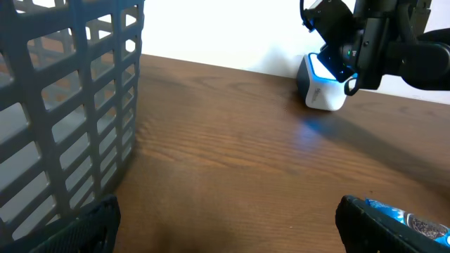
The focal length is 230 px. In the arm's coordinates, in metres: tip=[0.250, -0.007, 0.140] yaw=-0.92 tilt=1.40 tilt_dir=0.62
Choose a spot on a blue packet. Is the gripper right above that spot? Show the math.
Blue packet: at (432, 229)
Going straight down, the gripper lands: below the picture
Error right in the picture ~ 0.265 m
Error up in the picture ~ 0.087 m
Picture right, in the arm's axes = (cos(yaw), sin(yaw)) = (cos(-0.92), sin(-0.92)) = (0.606, -0.796)
Picture up, in the arm's axes = (-sin(yaw), cos(yaw)) = (0.796, 0.606)
Move = error right * picture right + error up * picture up = 0.265 * (0.606, -0.796) + 0.087 * (0.796, 0.606) = (0.230, -0.158) m
Target = tip + move = (0.250, -0.007) + (0.230, -0.158) = (0.480, -0.165) m
Distance to move = sqrt(0.230**2 + (-0.158)**2) = 0.279 m
Lined up (within 0.02 m)? 0.279 >= 0.02, so no
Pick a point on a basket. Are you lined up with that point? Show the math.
Basket: at (58, 105)
Going straight down, the gripper lands: below the picture
Error right in the picture ~ -0.092 m
Error up in the picture ~ 0.046 m
Picture right, in the arm's axes = (cos(yaw), sin(yaw)) = (cos(-0.92), sin(-0.92)) = (0.606, -0.796)
Picture up, in the arm's axes = (-sin(yaw), cos(yaw)) = (0.796, 0.606)
Move = error right * picture right + error up * picture up = -0.092 * (0.606, -0.796) + 0.046 * (0.796, 0.606) = (-0.019, 0.101) m
Target = tip + move = (0.250, -0.007) + (-0.019, 0.101) = (0.231, 0.094) m
Distance to move = sqrt((-0.019)**2 + 0.101**2) = 0.103 m
Lined up (within 0.02 m)? 0.103 >= 0.02, so no
